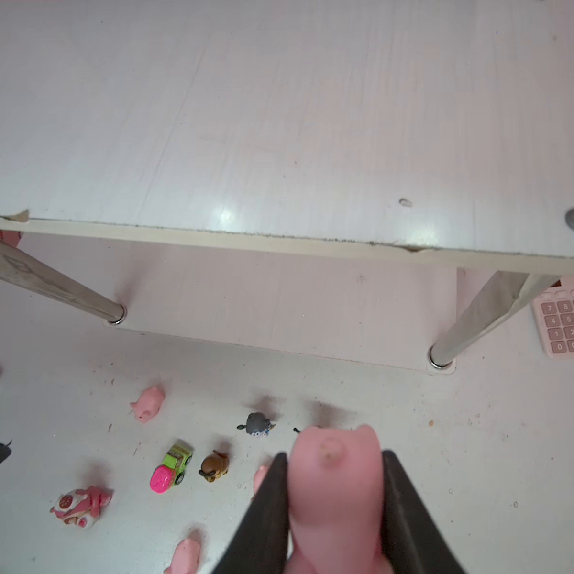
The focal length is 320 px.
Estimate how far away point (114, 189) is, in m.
0.18
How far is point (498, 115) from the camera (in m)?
0.17
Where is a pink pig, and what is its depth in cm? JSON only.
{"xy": [334, 463], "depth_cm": 7.8}
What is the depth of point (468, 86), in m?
0.19
